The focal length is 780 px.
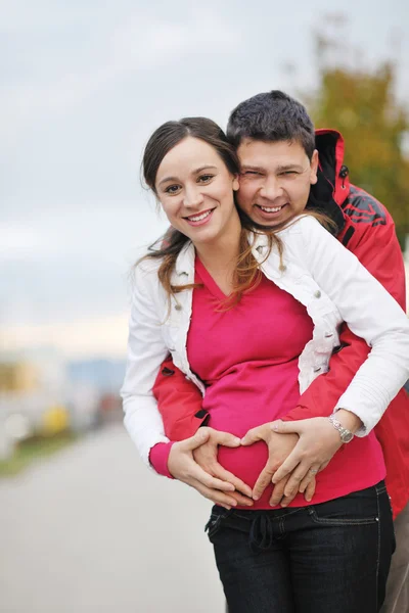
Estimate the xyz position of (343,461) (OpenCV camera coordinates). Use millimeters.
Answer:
(370, 414, 2076)

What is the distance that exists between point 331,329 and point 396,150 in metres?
8.35

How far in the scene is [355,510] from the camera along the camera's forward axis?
204 cm

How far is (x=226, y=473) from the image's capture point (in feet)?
6.73

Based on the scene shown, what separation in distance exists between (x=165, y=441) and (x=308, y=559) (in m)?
0.52

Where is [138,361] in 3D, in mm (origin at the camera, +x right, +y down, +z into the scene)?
(-205, 170, 2416)

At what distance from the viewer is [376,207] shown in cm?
229

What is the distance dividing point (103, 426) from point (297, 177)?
1035 cm

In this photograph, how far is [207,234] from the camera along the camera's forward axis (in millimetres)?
2160

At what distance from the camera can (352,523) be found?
2.03 metres

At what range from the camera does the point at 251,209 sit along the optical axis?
230 centimetres

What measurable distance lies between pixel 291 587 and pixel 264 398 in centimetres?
53

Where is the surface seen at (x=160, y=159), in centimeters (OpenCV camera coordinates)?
(-13, -42, 220)

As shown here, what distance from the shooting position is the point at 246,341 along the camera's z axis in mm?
2127

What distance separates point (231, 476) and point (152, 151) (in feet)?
3.06

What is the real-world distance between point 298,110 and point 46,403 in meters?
9.41

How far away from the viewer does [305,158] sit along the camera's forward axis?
2.30m

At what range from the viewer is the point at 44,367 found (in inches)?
428
